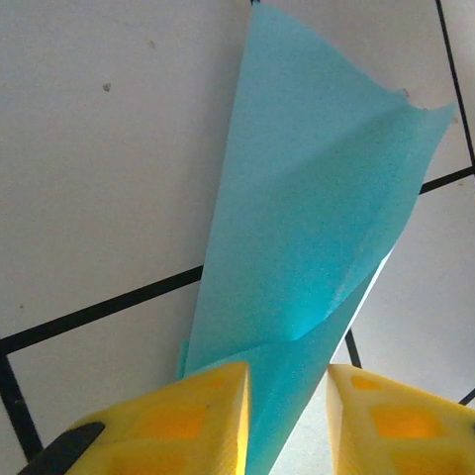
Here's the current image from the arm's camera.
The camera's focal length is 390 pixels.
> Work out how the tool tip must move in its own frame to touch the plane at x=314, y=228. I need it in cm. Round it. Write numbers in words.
right: one centimetre; up: two centimetres; forward: six centimetres
